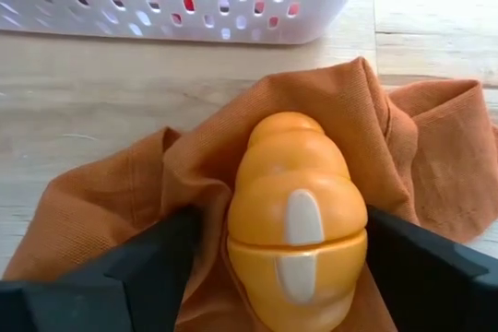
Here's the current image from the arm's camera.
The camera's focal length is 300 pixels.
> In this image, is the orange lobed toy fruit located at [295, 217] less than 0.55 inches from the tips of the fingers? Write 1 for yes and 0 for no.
0
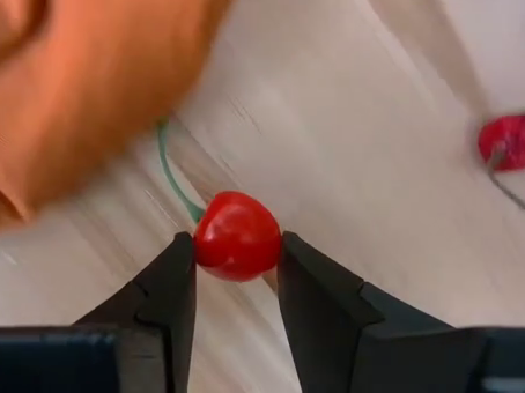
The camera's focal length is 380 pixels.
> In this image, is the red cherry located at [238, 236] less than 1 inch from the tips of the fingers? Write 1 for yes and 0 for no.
1
